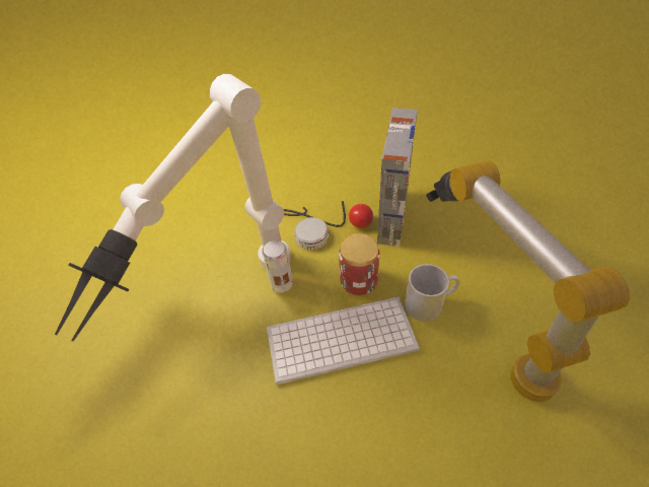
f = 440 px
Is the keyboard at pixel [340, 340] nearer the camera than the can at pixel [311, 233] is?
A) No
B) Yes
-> B)
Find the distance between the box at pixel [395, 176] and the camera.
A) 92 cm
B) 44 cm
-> A)
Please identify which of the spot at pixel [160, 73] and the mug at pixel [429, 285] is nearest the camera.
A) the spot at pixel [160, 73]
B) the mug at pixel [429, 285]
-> B)
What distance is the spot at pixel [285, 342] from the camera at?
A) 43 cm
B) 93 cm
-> B)
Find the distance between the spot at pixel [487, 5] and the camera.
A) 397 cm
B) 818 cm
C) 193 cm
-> C)
